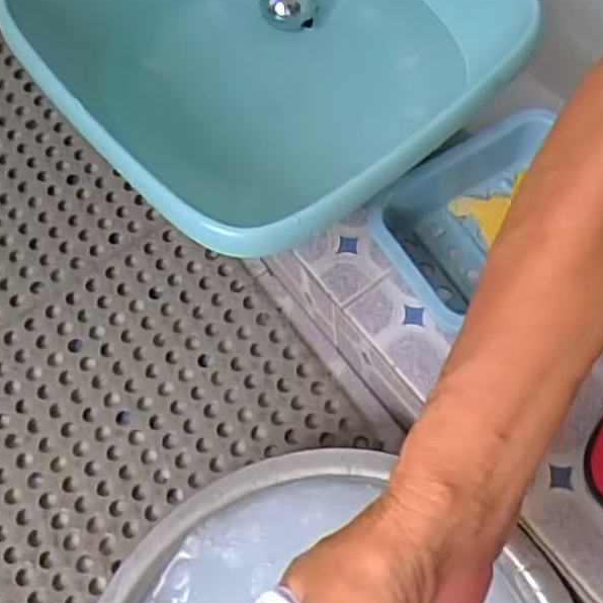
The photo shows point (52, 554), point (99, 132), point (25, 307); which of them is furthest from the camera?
point (25, 307)

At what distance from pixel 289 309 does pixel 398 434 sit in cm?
14.4

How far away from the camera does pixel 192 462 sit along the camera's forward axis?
616 millimetres

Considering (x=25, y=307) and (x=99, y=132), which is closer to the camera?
(x=99, y=132)

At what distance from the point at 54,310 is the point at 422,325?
328 millimetres

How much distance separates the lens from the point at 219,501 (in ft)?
1.69

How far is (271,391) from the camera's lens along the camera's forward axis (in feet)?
2.07

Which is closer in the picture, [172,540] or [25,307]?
[172,540]

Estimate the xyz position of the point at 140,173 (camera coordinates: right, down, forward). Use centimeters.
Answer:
(-10.0, -8.0, 46.8)

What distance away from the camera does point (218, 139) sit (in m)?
0.65

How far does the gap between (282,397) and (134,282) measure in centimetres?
17.0

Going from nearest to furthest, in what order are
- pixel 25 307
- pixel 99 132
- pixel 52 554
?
pixel 99 132 < pixel 52 554 < pixel 25 307

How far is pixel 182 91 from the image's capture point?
63.1 cm

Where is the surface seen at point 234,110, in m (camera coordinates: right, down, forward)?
(-0.057, -0.164, 0.637)

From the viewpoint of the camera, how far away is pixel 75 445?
2.053ft

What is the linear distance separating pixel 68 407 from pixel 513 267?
428 millimetres

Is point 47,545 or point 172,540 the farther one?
point 47,545

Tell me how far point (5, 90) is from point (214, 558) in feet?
1.63

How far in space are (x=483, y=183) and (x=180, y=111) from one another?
0.26m

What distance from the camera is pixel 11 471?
2.040 ft

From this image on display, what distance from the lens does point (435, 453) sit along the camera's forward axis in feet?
1.05

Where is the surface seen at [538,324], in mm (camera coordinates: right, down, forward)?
(105, 10, 322)

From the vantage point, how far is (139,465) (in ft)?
2.02
